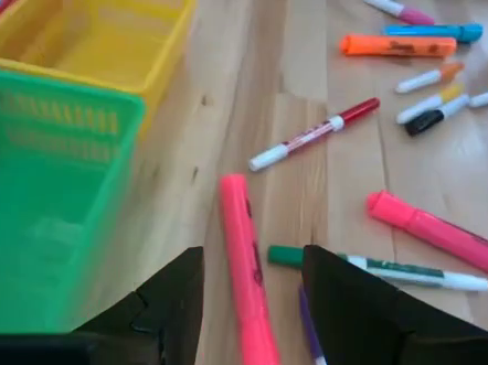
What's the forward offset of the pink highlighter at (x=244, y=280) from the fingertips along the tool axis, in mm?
70

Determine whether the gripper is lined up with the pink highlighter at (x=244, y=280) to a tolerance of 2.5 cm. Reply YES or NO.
NO

